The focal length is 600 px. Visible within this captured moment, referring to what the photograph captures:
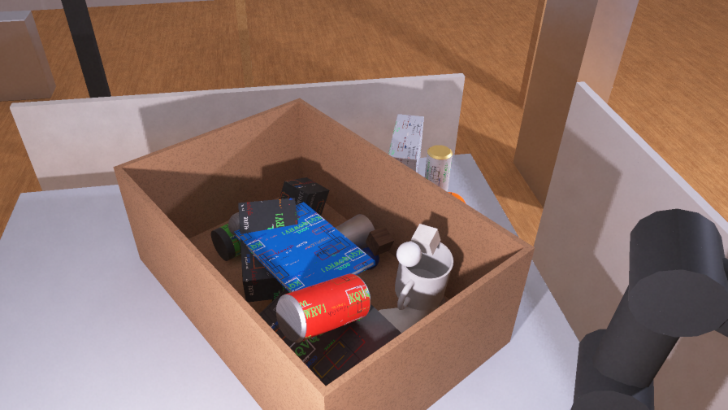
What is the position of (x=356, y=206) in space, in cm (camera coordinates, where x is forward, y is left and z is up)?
(122.9, 1.6, -0.3)

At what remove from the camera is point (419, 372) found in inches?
33.01

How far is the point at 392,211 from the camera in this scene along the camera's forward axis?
1.133m

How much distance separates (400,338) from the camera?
75.8 centimetres

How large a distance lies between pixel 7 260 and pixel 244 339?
62.2cm

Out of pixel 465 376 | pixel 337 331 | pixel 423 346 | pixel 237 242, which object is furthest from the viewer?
pixel 237 242

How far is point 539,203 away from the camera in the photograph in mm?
2453

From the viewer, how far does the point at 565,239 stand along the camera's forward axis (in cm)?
157.1

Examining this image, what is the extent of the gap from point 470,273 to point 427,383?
22.6cm

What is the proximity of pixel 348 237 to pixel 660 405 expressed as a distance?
2.424 ft

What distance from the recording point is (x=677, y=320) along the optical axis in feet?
1.944

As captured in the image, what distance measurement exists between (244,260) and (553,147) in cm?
163.7

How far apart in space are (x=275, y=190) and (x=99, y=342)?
47.8cm

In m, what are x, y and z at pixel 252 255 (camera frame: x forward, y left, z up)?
(0.977, 0.183, -0.082)

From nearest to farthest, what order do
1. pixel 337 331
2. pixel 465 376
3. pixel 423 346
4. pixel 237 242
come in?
pixel 423 346 < pixel 337 331 < pixel 465 376 < pixel 237 242

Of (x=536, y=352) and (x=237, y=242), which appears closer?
(x=536, y=352)

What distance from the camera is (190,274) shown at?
930mm

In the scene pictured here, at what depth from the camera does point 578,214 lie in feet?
4.882

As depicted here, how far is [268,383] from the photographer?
84.1 centimetres

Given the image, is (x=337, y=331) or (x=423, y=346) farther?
(x=337, y=331)

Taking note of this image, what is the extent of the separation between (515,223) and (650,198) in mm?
1154

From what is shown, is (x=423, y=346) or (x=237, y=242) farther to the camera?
(x=237, y=242)

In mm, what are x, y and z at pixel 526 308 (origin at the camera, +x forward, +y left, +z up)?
(1095, -297, -190)
